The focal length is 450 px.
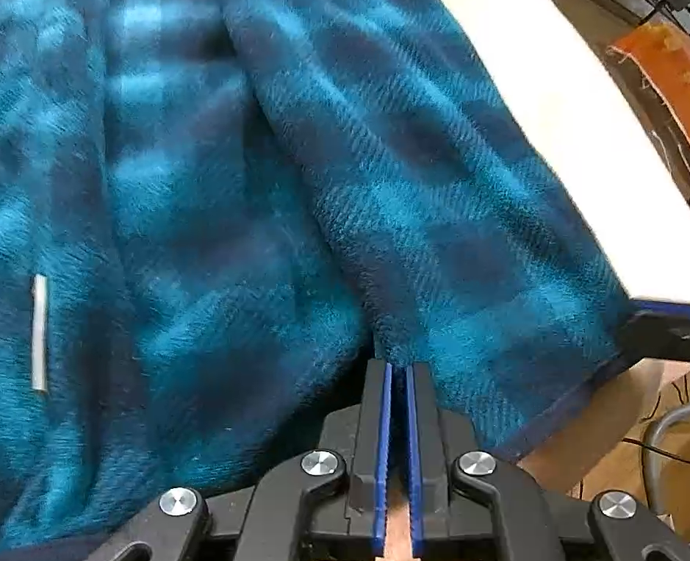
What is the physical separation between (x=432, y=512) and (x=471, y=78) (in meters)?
0.197

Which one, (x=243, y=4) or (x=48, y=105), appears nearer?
(x=48, y=105)

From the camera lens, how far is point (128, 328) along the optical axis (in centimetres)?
10.4

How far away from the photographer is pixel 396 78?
17.6 centimetres

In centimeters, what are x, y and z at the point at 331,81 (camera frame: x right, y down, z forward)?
(-0.7, -7.6, 16.4)

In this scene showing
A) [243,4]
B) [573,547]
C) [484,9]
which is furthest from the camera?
[484,9]

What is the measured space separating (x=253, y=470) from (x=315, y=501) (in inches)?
1.51

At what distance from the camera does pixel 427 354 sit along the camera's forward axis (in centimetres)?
13.5

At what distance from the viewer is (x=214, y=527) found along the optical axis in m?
0.068

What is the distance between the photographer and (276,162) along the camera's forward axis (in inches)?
5.90

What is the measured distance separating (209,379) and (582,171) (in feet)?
1.009

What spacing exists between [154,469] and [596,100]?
467 mm

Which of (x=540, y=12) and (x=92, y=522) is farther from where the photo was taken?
(x=540, y=12)

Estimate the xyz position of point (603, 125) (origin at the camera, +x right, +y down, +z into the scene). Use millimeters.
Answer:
(240, -146, 364)

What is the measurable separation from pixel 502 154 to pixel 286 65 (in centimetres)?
10.1

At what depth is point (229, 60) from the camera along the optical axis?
0.520 ft

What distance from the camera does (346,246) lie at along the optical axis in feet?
0.454

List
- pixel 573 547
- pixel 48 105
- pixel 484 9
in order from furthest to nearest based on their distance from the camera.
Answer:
pixel 484 9 > pixel 48 105 > pixel 573 547

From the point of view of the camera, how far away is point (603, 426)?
20.7 centimetres

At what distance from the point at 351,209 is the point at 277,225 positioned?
24mm

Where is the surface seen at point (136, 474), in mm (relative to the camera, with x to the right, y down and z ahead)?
(-49, 44, 92)

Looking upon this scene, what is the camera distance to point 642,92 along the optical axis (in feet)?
4.764

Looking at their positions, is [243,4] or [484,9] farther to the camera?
[484,9]
